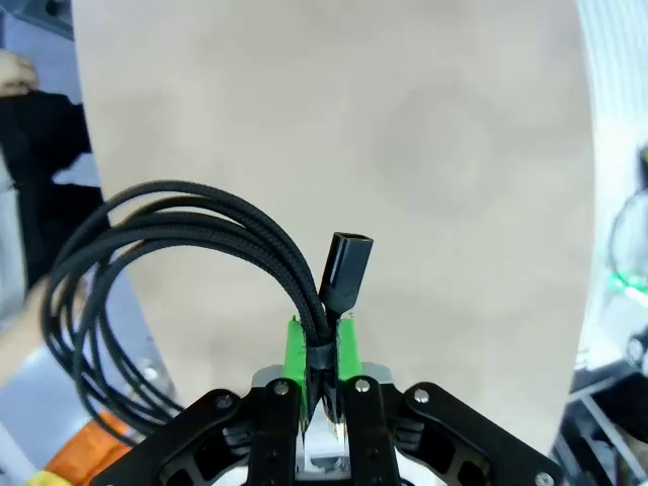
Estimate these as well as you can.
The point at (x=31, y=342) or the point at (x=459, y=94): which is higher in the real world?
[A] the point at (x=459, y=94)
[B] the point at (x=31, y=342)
B
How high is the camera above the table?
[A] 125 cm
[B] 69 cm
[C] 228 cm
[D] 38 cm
D
